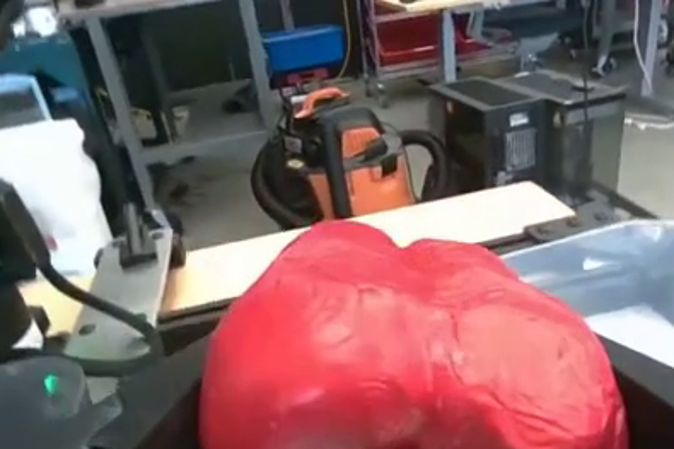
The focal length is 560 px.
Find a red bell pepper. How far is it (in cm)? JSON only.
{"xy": [403, 371], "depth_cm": 6.9}
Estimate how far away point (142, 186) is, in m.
2.338
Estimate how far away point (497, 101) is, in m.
1.845
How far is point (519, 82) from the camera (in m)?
2.028
